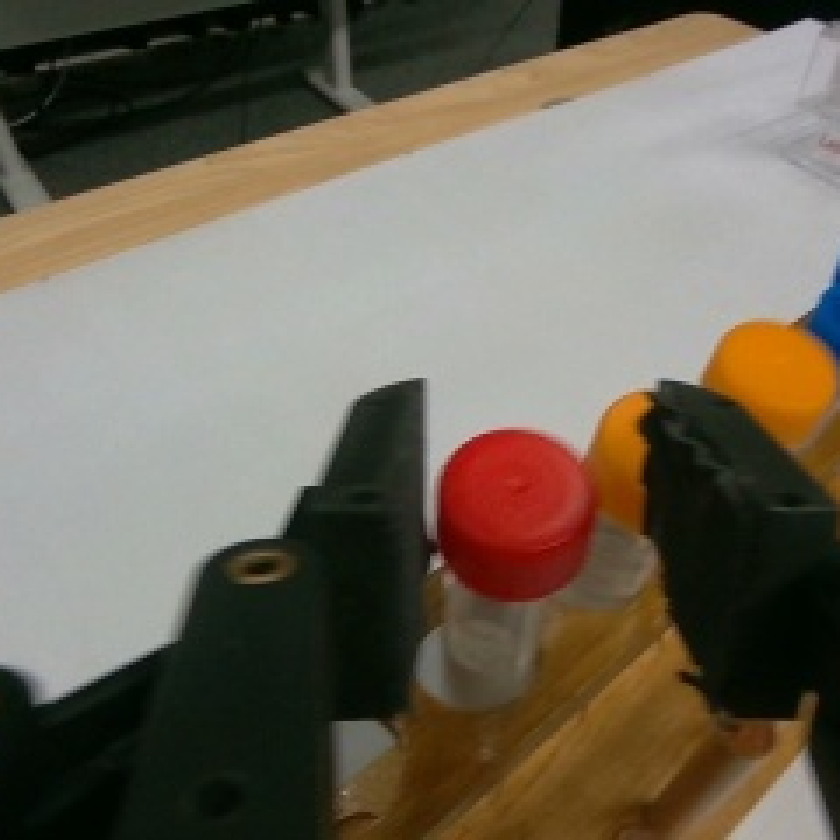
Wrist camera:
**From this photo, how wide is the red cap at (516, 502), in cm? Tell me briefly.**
Close to 1.7cm.

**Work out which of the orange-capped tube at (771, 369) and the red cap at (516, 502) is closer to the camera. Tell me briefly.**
The red cap sits closer.

